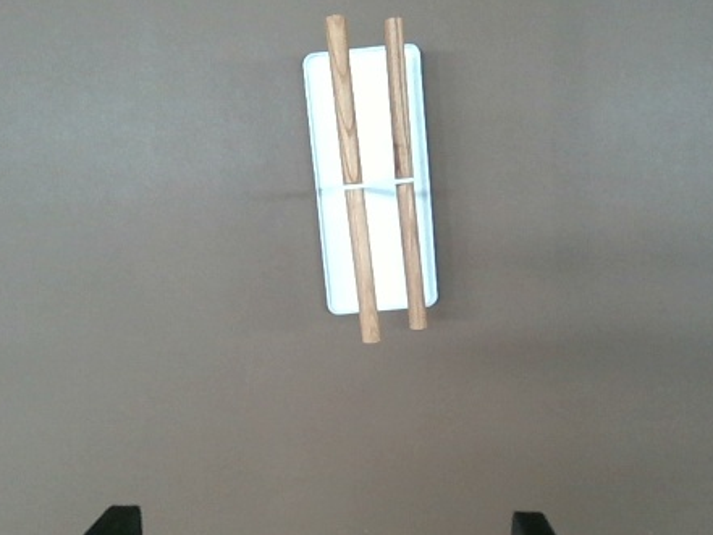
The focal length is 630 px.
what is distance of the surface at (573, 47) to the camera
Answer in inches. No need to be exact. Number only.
23
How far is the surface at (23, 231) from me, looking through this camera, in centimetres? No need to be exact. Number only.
61
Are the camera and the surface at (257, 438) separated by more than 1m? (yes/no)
no
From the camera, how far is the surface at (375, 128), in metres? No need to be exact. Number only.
0.59
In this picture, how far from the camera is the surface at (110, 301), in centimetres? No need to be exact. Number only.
62
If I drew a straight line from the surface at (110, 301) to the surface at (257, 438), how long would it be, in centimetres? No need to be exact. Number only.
20
